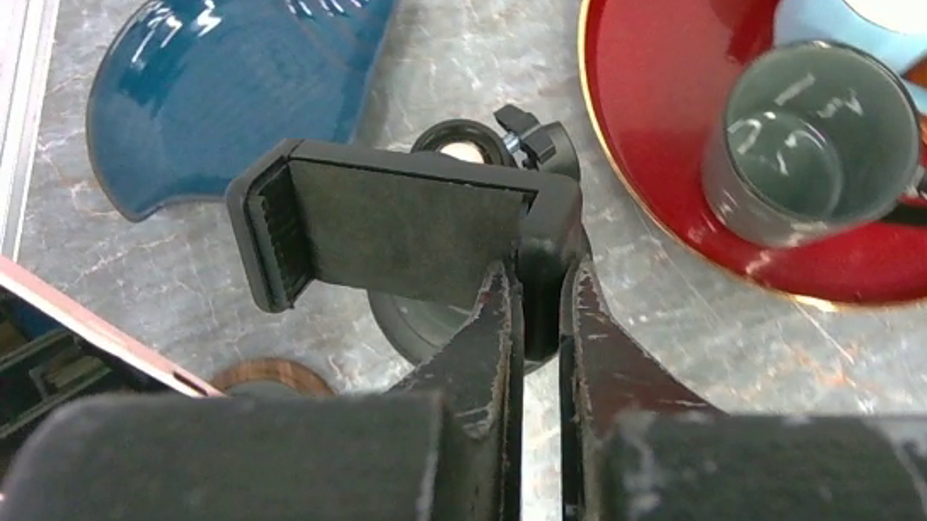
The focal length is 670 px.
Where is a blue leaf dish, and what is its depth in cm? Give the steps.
Location: (241, 60)
Edge pixels: (88, 119), (384, 39)
Size in pixels = sqrt((384 - 88)^2 + (119 - 39)^2) = 307 px
Physical size ≈ 17.6 cm
Depth = focal length * physical size / size in pixels = 670 * 17.6 / 307 = 38.4 cm
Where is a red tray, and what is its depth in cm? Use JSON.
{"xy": [679, 0], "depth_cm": 41.9}
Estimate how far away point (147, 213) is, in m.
0.372
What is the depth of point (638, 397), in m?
0.077
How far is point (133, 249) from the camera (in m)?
0.397
